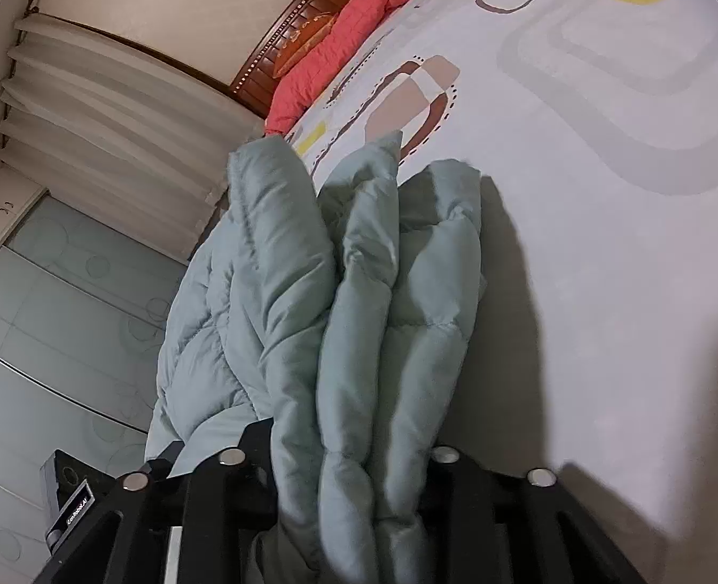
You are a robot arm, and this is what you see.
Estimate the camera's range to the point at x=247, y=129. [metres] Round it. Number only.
1.59
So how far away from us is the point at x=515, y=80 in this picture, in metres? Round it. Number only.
0.17
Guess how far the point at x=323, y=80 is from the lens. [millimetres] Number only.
1011
